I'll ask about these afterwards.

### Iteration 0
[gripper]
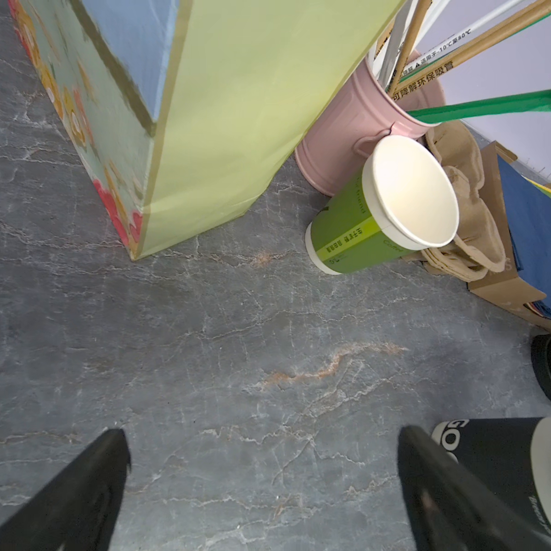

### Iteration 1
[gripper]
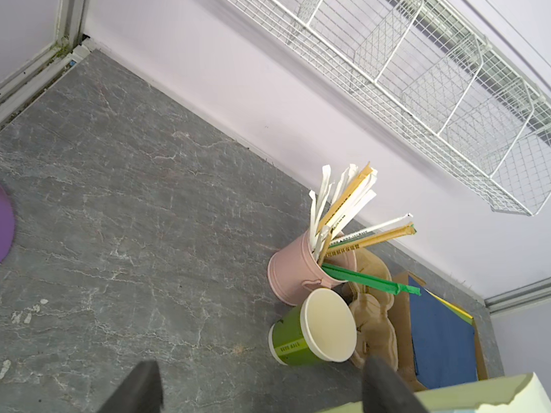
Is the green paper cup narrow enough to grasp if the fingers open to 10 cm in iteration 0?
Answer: Yes.
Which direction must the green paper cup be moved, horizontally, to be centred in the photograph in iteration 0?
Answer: Left.
